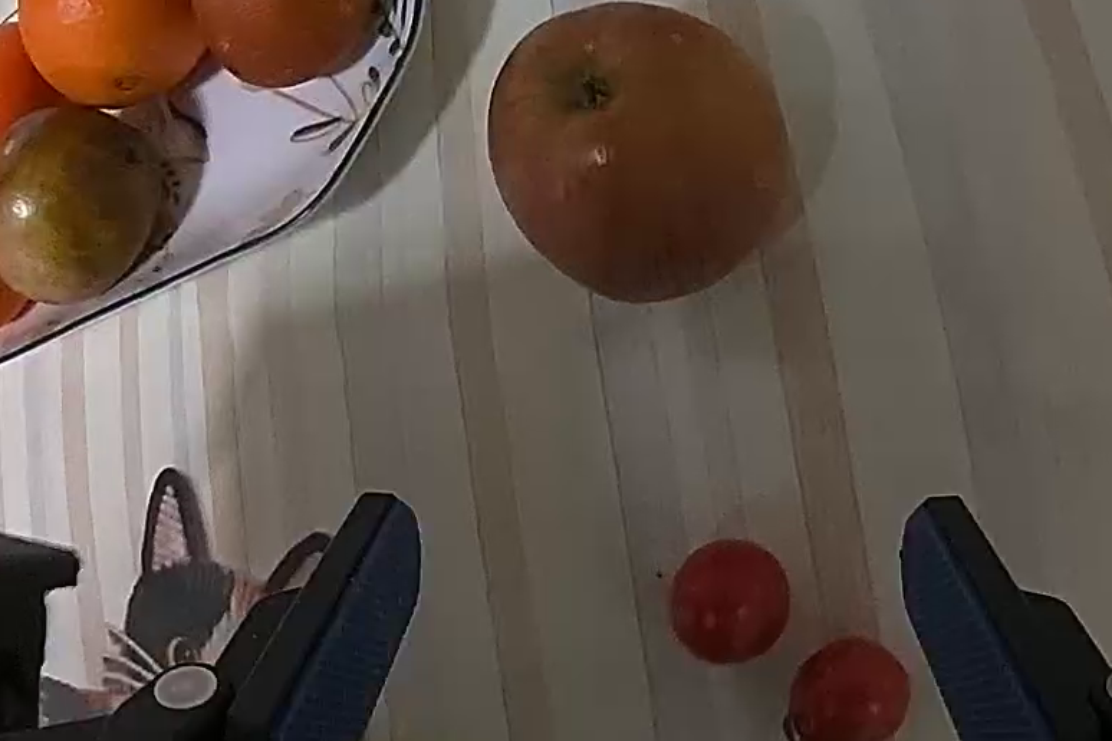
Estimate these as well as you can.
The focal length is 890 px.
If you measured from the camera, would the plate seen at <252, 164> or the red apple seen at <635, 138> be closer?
Going with the red apple.
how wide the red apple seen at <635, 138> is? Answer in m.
I'd put it at 0.060 metres.
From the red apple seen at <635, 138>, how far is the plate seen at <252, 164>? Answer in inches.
Estimated: 6.1 inches.
